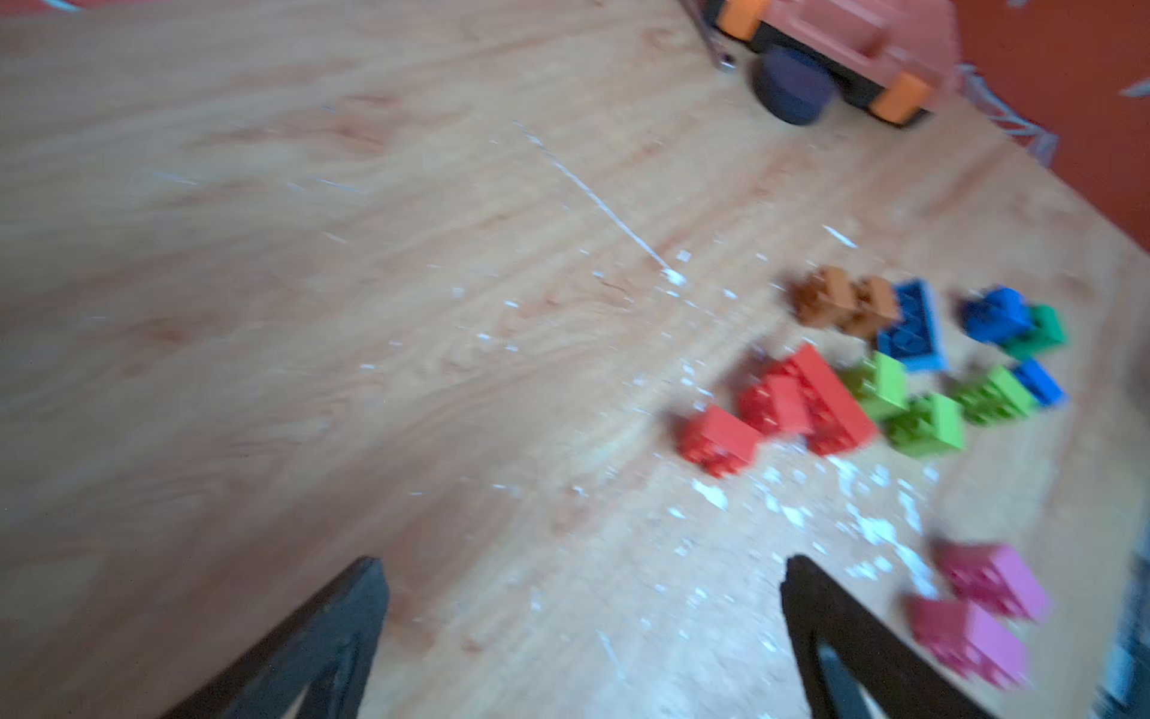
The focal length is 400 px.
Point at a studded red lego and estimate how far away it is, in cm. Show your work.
Position in the image: (716, 440)
Edge pixels: (704, 469), (735, 417)
Span in the image = sqrt((735 - 704)^2 + (469 - 417)^2) = 61 px
Real span ≈ 3.5 cm
Distance = focal length * real span / span in the image = 400 * 3.5 / 61 = 23.0 cm
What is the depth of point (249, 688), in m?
0.06
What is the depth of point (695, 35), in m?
0.43
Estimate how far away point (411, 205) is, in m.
0.27
